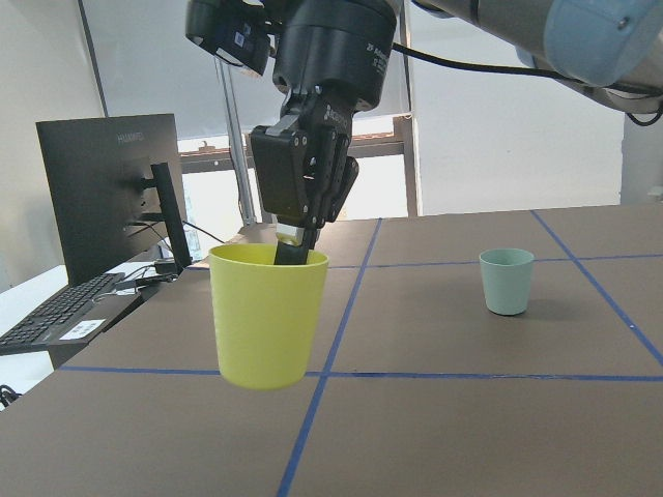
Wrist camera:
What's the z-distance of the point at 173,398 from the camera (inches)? 23.5 inches.
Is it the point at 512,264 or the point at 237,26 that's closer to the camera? The point at 237,26.
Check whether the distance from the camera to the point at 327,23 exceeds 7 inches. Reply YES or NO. YES.
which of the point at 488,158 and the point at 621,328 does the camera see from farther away The point at 488,158.
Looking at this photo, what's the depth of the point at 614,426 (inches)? 18.6 inches.
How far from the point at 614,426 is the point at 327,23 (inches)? 18.0 inches.
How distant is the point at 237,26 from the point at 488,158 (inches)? 85.0 inches.
